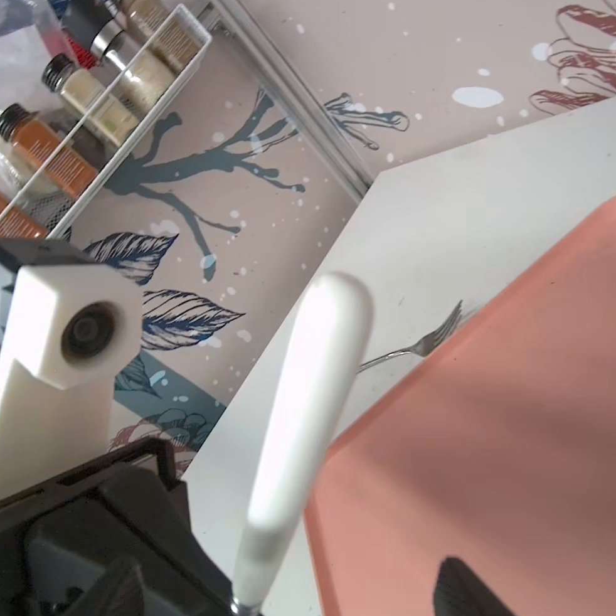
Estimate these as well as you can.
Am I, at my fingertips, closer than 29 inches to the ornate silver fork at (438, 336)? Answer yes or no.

yes

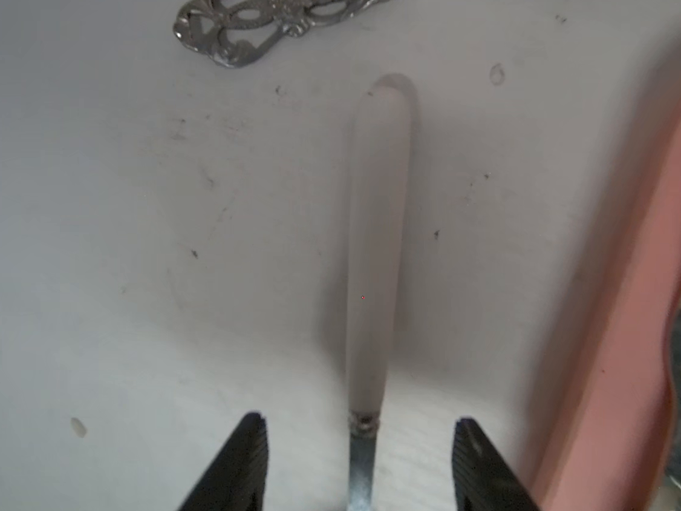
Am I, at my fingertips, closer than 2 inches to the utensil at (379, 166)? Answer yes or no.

no

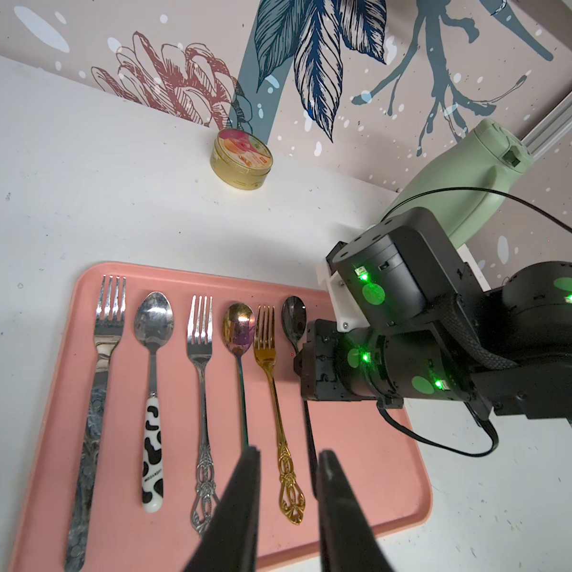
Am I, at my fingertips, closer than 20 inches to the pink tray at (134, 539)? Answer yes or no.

yes

